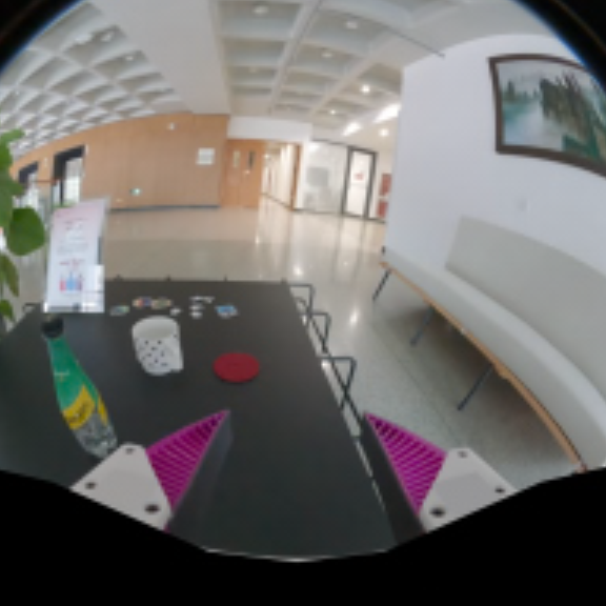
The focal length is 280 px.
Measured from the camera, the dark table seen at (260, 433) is 37cm away.
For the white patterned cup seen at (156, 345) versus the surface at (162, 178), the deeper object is the surface at (162, 178).
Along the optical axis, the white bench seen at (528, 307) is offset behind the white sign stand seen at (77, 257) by 61cm.
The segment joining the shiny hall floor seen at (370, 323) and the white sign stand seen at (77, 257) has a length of 158cm.
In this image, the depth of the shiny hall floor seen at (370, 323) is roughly 171cm.
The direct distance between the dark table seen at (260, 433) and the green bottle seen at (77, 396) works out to 26cm.
